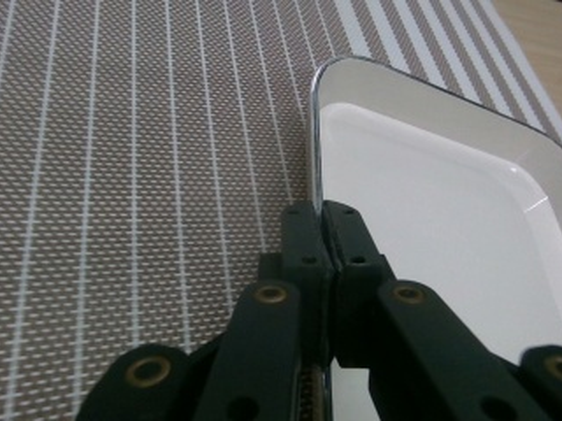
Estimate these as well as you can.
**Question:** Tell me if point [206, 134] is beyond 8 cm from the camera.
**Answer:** Yes.

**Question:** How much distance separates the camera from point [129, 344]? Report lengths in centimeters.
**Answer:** 9.6 cm.

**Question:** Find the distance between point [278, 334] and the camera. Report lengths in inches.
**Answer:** 2.4 in.

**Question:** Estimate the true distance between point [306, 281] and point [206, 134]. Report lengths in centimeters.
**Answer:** 7.8 cm.

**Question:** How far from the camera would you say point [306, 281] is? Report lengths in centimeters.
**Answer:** 7.6 cm.

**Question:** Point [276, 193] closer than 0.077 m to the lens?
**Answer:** No.

